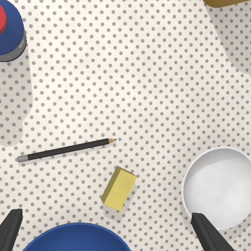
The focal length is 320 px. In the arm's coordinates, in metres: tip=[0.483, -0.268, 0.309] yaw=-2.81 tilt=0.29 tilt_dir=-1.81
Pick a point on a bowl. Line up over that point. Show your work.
Bowl: at (221, 186)
Spot straight below the gripper: (65, 139)
Error right in the picture ≈ 0.228 m
Error up in the picture ≈ -0.070 m
Picture right, in the arm's axes = (cos(yaw), sin(yaw)) = (cos(-2.81), sin(-2.81)) = (-0.946, -0.326)
Picture up, in the arm's axes = (-sin(yaw), cos(yaw)) = (0.326, -0.946)
Move = error right * picture right + error up * picture up = 0.228 * (-0.946, -0.326) + (-0.070) * (0.326, -0.946) = (-0.239, -0.008) m
New position = tip + move = (0.483, -0.268) + (-0.239, -0.008) = (0.244, -0.276) m
Distance to move = sqrt((-0.239)^2 + (-0.008)^2) = 0.239 m
Lined up before the move (within 0.02 m)? 0.239 >= 0.02, so no
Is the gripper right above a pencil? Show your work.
Pencil: at (64, 149)
Spot straight below the gripper: (65, 139)
Error right in the picture ≈ -0.001 m
Error up in the picture ≈ -0.013 m
Picture right, in the arm's axes = (cos(yaw), sin(yaw)) = (cos(-2.81), sin(-2.81)) = (-0.946, -0.326)
Picture up, in the arm's axes = (-sin(yaw), cos(yaw)) = (0.326, -0.946)
Move = error right * picture right + error up * picture up = -0.001 * (-0.946, -0.326) + (-0.013) * (0.326, -0.946) = (-0.003, 0.013) m
New position = tip + move = (0.483, -0.268) + (-0.003, 0.013) = (0.480, -0.255) m
Distance to move = sqrt((-0.003)^2 + 0.013^2) = 0.013 m
Lined up (within 0.02 m)? 0.013 < 0.02, so yes
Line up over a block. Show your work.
Block: at (118, 188)
Spot straight below the gripper: (65, 139)
Error right in the picture ≈ 0.069 m
Error up in the picture ≈ -0.062 m
Picture right, in the arm's axes = (cos(yaw), sin(yaw)) = (cos(-2.81), sin(-2.81)) = (-0.946, -0.326)
Picture up, in the arm's axes = (-sin(yaw), cos(yaw)) = (0.326, -0.946)
Move = error right * picture right + error up * picture up = 0.069 * (-0.946, -0.326) + (-0.062) * (0.326, -0.946) = (-0.085, 0.036) m
New position = tip + move = (0.483, -0.268) + (-0.085, 0.036) = (0.398, -0.232) m
Distance to move = sqrt((-0.085)^2 + 0.036^2) = 0.092 m
Lined up before the move (within 0.02 m)? 0.092 >= 0.02, so no
